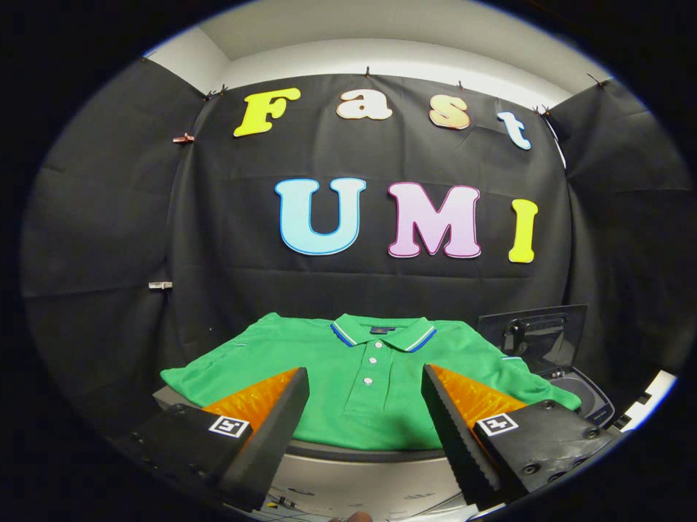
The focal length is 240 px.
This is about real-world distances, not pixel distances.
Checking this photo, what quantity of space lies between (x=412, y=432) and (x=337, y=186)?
2.776ft

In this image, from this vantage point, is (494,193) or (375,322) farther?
(494,193)

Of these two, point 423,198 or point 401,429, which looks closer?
point 401,429

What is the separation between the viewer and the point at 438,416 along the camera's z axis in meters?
0.091

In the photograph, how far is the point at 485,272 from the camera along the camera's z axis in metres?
0.823

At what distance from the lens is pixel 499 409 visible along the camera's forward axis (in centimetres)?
7.1

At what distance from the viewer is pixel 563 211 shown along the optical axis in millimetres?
786

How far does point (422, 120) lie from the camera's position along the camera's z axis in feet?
2.677

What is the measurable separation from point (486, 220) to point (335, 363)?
0.866 m

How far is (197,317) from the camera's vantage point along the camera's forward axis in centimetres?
83.1

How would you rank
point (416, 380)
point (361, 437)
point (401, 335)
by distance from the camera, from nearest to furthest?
point (361, 437), point (416, 380), point (401, 335)

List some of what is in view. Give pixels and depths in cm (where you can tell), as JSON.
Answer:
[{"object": "green polo shirt", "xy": [369, 370], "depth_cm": 22.5}, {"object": "white ledge", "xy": [652, 402]}, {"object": "pale rounded platform", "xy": [362, 470]}, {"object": "washing machine", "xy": [588, 400]}]

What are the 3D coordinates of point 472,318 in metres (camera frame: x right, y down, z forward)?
(0.485, 0.258, 0.821)

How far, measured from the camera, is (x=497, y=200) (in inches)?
32.12

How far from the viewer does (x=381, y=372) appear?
0.222 metres

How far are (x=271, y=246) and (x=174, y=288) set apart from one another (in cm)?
47.3

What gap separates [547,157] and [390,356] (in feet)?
4.413

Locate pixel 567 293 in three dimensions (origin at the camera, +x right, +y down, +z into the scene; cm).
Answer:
(105.9, 16.6, 77.7)
